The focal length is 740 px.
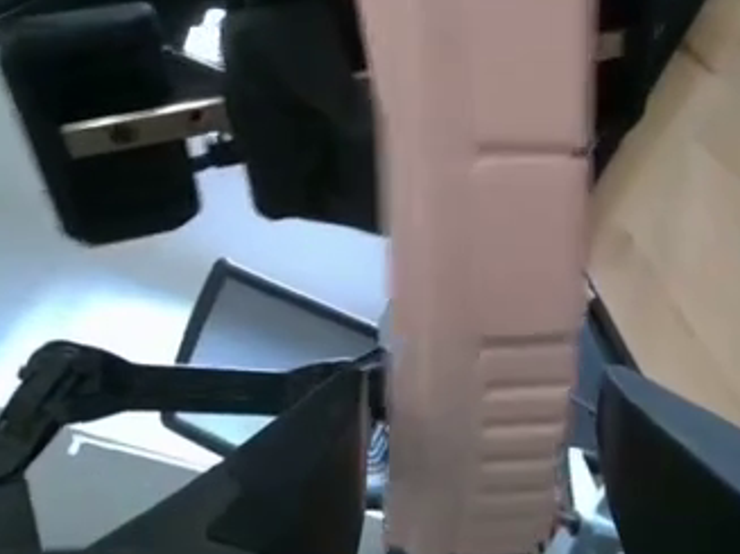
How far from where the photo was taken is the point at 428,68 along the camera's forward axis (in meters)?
0.091

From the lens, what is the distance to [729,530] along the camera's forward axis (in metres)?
0.067

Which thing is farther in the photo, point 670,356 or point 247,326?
point 247,326

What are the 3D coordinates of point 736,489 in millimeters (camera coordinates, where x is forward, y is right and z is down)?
(66, 34, 20)

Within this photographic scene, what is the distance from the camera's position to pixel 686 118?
21.44 inches

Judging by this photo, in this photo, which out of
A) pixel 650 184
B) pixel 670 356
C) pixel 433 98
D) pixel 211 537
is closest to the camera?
pixel 211 537

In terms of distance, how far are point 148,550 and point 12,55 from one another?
146mm

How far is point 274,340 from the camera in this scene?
1.487m

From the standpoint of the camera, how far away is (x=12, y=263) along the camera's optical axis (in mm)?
2567

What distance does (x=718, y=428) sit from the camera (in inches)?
3.22

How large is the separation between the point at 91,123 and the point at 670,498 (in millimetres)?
153

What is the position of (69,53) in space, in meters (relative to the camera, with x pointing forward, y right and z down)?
(0.171, -0.068, -0.051)

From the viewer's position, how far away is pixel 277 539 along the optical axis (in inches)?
2.42

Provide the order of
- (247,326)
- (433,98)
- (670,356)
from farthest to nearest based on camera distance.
(247,326), (670,356), (433,98)

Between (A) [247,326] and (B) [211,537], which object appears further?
(A) [247,326]

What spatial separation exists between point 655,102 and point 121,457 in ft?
6.916

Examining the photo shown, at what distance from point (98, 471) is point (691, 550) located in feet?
8.109

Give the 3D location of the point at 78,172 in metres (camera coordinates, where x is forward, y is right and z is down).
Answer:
(0.182, -0.070, -0.025)

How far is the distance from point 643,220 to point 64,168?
474mm

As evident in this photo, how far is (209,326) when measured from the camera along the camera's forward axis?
4.829 ft

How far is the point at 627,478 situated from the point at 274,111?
12.4 centimetres

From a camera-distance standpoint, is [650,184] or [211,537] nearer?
[211,537]

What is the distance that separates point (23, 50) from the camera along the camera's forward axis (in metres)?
0.169
